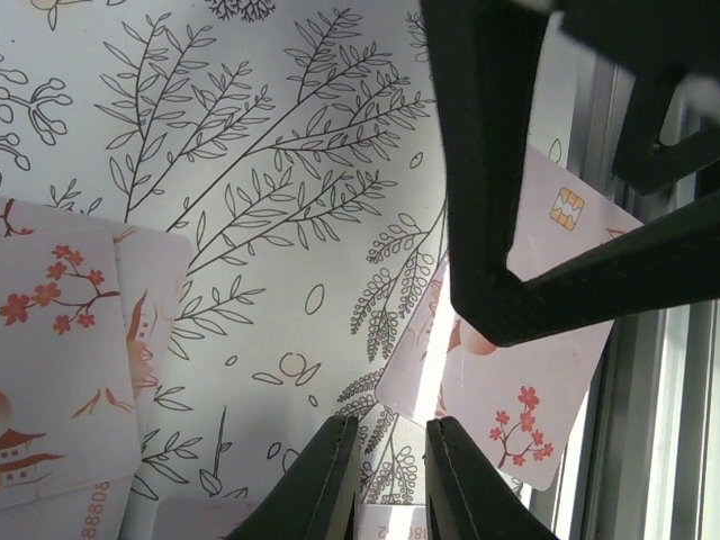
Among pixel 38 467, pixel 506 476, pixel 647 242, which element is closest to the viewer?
pixel 647 242

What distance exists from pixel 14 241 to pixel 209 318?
1.73 inches

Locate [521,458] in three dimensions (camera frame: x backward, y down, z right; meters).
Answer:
(-0.124, 0.049, 0.042)

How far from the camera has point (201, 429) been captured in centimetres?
11.0

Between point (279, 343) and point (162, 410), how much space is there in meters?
0.029

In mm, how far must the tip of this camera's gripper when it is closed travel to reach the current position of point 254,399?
36

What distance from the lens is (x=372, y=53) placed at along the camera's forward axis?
135 mm

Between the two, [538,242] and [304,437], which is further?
[538,242]

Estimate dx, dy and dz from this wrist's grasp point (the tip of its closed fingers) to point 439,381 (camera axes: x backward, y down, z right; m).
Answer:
(-0.028, -0.006, 0.013)

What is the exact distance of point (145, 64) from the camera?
0.121 meters

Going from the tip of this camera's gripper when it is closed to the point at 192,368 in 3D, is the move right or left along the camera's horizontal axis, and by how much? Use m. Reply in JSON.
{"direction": "left", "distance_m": 0.044}

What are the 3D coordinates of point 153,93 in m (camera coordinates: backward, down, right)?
(-0.120, -0.043, -0.050)

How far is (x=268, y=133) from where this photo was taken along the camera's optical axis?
0.124m

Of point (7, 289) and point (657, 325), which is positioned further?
point (657, 325)

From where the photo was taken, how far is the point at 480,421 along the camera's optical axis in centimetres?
12.4

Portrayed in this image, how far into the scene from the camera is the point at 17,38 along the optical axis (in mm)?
115

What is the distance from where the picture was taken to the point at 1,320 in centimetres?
10.5

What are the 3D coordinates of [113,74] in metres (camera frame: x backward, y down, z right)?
(-0.118, -0.047, -0.059)

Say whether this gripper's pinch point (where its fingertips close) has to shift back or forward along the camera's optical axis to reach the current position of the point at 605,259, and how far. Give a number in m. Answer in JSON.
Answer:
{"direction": "back", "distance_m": 0.028}

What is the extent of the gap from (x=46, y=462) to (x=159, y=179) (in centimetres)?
6.5

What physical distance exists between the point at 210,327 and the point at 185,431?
23mm

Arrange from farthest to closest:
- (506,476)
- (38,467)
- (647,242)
(506,476)
(38,467)
(647,242)

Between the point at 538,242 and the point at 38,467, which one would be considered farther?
the point at 538,242

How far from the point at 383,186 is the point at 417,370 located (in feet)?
0.160

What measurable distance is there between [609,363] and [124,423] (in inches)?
4.97

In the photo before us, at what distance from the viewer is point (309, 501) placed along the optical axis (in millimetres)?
63

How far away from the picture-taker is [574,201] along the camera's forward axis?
0.141 metres
